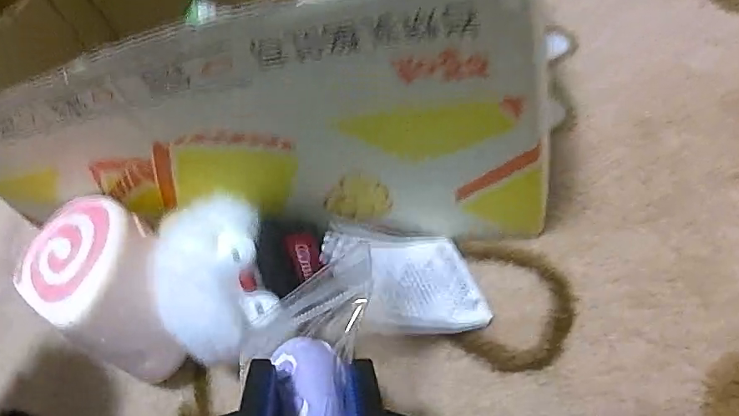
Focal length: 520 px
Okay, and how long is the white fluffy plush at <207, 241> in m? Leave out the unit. 0.06
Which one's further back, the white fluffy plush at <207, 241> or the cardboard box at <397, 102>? white fluffy plush
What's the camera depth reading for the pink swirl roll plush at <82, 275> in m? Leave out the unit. 0.16
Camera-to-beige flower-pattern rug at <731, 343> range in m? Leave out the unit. 0.13
